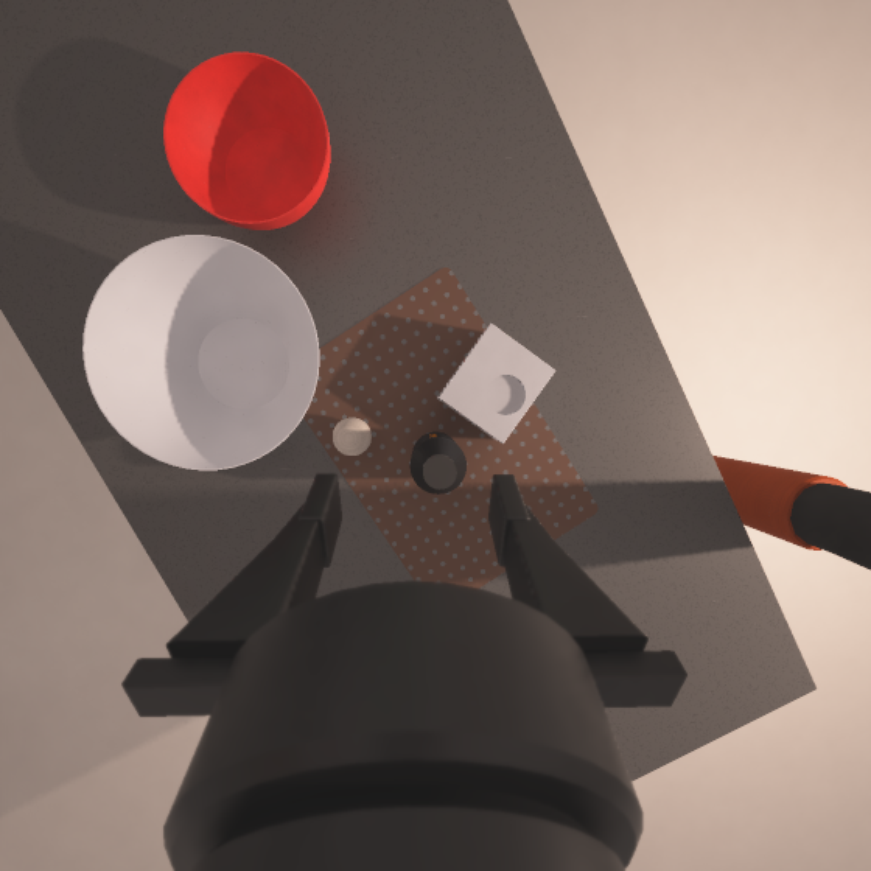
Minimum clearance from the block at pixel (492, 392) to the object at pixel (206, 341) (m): 0.121 m
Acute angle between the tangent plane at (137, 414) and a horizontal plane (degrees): 60 degrees
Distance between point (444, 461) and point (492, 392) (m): 0.111 m
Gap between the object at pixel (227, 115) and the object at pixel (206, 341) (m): 0.034 m
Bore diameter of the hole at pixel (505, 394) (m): 0.042 m
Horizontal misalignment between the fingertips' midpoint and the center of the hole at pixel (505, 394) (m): 0.097 m
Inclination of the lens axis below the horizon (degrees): 85 degrees
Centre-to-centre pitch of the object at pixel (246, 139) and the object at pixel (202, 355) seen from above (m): 0.209 m
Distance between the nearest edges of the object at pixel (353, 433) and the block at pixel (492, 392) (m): 0.083 m
